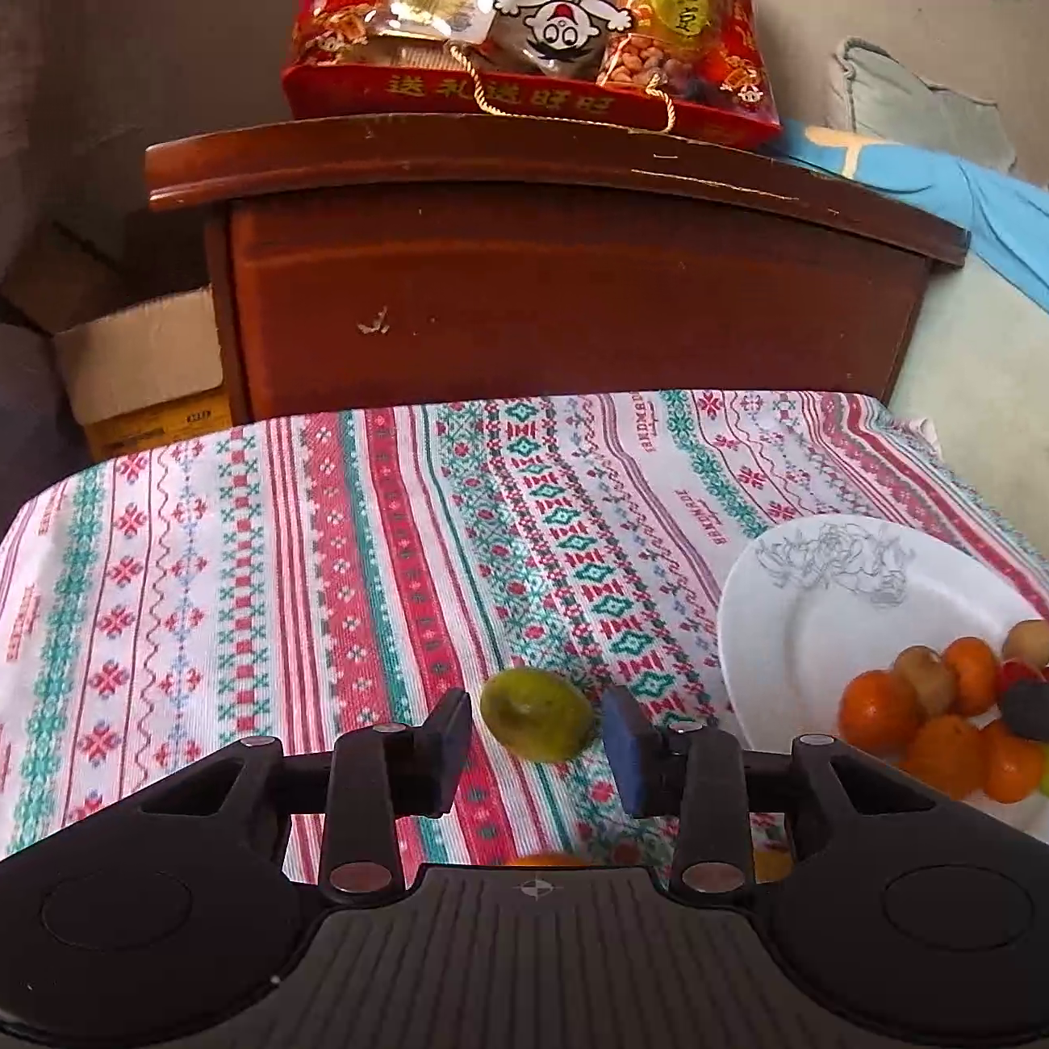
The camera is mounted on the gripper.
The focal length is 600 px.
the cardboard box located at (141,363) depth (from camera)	33.4 cm
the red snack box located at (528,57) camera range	34.6 cm
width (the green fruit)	3.6 cm
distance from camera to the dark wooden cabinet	28.0 cm
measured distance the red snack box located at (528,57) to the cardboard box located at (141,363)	36.7 cm
